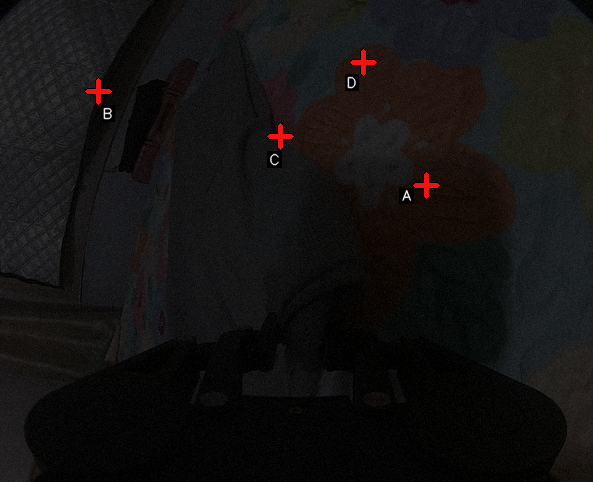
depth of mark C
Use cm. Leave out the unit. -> 21.8
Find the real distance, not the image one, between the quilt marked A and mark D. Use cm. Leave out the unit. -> 11.2
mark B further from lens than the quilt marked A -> yes
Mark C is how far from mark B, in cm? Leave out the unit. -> 90.6
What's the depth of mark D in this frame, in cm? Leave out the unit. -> 15.5
